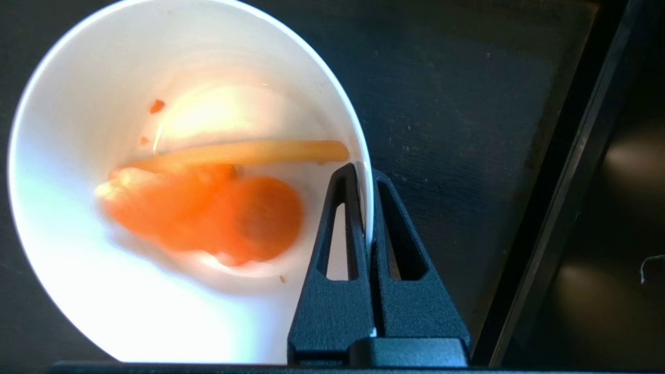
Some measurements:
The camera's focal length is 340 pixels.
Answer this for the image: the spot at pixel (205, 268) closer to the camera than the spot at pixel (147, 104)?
nope
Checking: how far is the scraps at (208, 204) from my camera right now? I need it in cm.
14.4cm
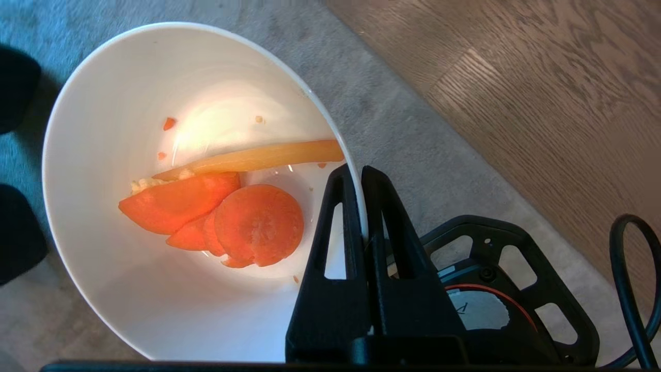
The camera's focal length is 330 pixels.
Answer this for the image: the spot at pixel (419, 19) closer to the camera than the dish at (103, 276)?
nope
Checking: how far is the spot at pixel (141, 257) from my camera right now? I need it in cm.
14.3cm
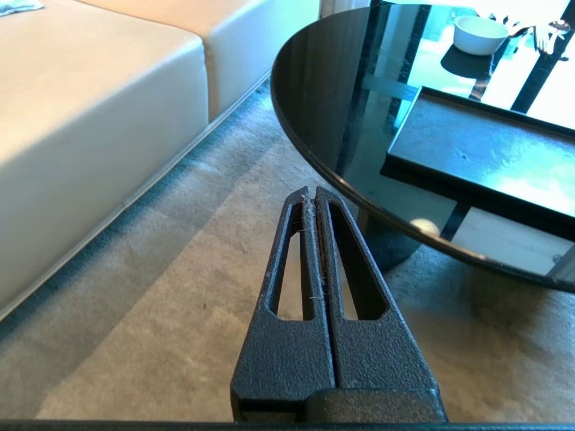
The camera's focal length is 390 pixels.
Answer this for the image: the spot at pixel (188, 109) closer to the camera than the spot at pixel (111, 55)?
nope
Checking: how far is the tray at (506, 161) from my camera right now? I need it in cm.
62.7cm
